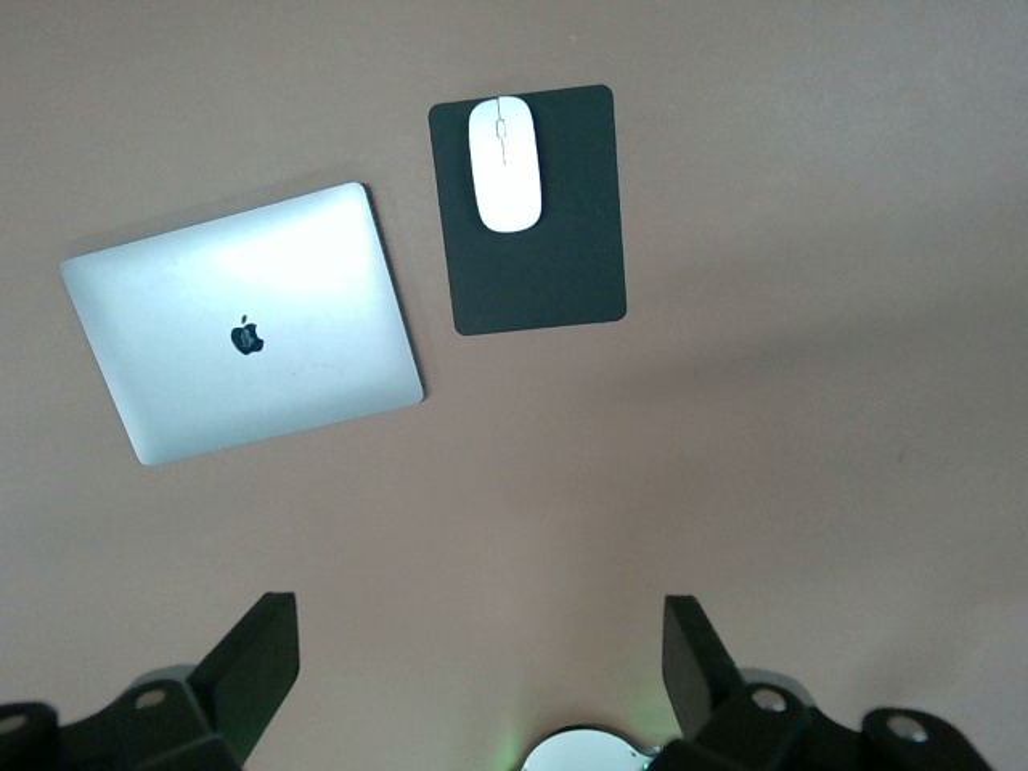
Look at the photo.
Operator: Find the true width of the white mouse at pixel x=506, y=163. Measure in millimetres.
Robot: Best guess: 60 millimetres.
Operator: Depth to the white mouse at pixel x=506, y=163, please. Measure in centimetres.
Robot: I'd estimate 54.2 centimetres.
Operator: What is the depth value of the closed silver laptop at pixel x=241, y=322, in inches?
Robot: About 23.5 inches.
